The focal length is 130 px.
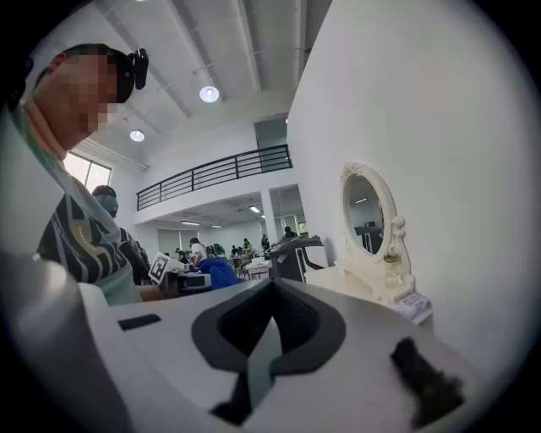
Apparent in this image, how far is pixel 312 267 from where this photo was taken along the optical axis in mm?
1451

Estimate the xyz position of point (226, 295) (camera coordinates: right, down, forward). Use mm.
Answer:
(-29, 54, 73)

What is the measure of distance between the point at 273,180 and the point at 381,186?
3.40m

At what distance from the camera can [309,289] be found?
0.08 meters

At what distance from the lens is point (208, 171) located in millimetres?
4071

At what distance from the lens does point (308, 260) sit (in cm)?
148.8

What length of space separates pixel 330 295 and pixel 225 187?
13.862 feet

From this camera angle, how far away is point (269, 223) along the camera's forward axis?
3.66 metres

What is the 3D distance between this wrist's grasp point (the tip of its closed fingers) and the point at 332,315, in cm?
6.8

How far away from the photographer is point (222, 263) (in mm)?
262

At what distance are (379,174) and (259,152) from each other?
13.223 feet

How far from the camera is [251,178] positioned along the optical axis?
12.773ft

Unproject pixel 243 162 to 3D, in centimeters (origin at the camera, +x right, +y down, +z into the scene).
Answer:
(-88.5, -170.8, 404.7)

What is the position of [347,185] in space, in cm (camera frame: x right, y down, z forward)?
(65.6, -24.3, 98.7)

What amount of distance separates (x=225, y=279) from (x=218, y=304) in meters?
0.19

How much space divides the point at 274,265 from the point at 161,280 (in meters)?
1.47

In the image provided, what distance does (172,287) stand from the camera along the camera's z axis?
21.1 centimetres

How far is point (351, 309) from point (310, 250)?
1608mm

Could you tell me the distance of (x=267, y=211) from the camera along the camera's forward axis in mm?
3717
